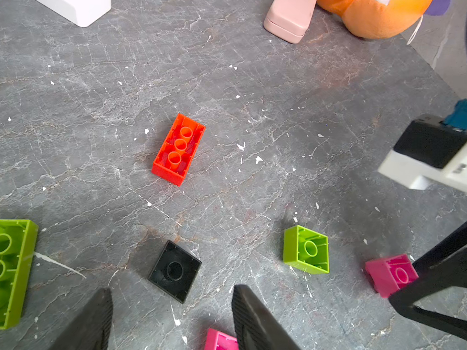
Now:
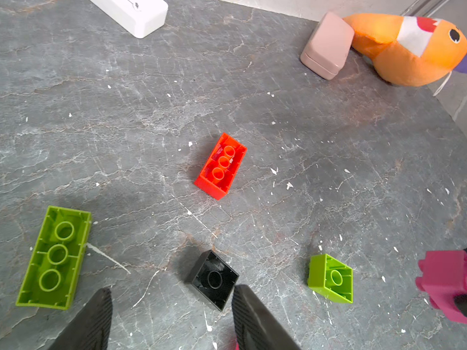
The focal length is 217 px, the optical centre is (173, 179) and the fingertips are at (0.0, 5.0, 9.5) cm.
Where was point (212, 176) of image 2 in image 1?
[169, 162]
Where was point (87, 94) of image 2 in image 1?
[27, 94]
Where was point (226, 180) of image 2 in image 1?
[184, 163]
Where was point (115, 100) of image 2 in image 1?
[59, 96]
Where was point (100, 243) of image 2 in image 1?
[51, 250]
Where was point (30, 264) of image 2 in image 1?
out of view
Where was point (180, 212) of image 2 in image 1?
[138, 205]
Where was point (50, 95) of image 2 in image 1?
out of view
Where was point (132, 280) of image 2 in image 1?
[88, 284]
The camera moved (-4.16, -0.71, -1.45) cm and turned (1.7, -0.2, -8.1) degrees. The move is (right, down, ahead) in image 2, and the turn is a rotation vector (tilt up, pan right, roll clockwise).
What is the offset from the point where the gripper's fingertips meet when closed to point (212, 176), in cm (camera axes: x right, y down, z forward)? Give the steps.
Match in image 1: (169, 162)
Lens distortion: small
With the camera's turn undone = (169, 162) rotated by (-1.7, 0.2, 8.1) degrees = (172, 168)
Parallax in x = 172 - 212 = -40 px
Pixels from centre = 172 - 173 = -1 px
Depth = (focal length * move right - pixels from centre * move ahead) / parallax = (217 * (-4.16) - (-1) * (-1.45)) / (-40) = (-902.72 - 1.45) / (-40) = -904.17 / (-40) = 22.6 cm
Right of the camera = (x - centre x) * depth / focal length = (212 - 173) * 22.6 / 217 = 4.1 cm
Down from the camera = (y - centre y) * depth / focal length = (176 - 179) * 22.6 / 217 = -0.3 cm
From the fingertips = (right, down, depth) - fingertips = (4.1, -0.3, 22.6) - (0.0, 5.0, 9.5) = (4.1, -5.3, 13.1) cm
Is that point where the fingertips would close? no
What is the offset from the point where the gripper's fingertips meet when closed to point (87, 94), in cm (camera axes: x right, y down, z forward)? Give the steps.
Match in image 1: (27, 94)
Lens distortion: small
With the camera's turn undone = (27, 94) rotated by (-1.7, 0.2, 8.1) degrees = (43, 82)
Parallax in x = 43 - 87 = -44 px
Pixels from centre = 43 - 173 = -130 px
Depth = (focal length * move right - pixels from centre * move ahead) / parallax = (217 * (-4.16) - (-130) * (-1.45)) / (-44) = (-902.72 - 188.5) / (-44) = -1091.22 / (-44) = 24.8 cm
Right of the camera: about -9.8 cm
Down from the camera: about -9.0 cm
From the fingertips = (right, down, depth) - fingertips = (-9.8, -9.0, 24.8) - (0.0, 5.0, 9.5) = (-9.8, -14.0, 15.3) cm
Is that point where the fingertips would close? no
